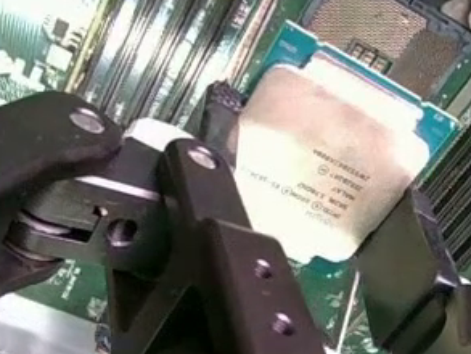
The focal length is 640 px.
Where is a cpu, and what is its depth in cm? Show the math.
Position in the image: (333, 153)
Endpoints: (243, 111), (396, 200)
Apparent size = sqrt((396 - 243)^2 + (200 - 111)^2) = 177 px
Actual size: about 4.2 cm
Distance = focal length * actual size / apparent size = 640 * 4.2 / 177 = 15.2 cm
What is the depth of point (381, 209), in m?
0.151
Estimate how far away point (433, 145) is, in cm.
15.3
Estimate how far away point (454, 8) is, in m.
0.191
